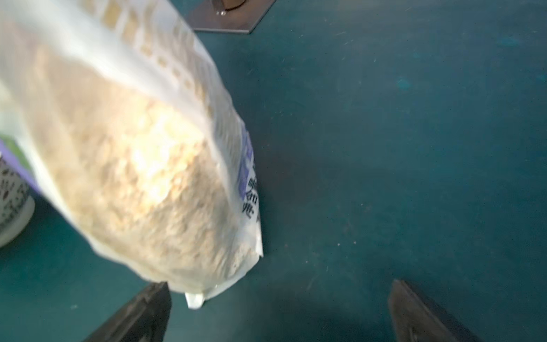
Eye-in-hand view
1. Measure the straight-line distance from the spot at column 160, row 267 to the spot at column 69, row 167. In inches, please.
They're about 1.9 inches apart.
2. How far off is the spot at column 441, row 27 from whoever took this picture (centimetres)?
27.6 centimetres or so.
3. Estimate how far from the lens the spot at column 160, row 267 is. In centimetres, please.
The depth is 9.8 centimetres.
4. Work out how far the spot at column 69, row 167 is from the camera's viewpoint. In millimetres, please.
Depth: 71 millimetres.
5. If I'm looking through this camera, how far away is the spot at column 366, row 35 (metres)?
It's about 0.289 metres away.
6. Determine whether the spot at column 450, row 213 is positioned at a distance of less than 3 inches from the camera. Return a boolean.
false
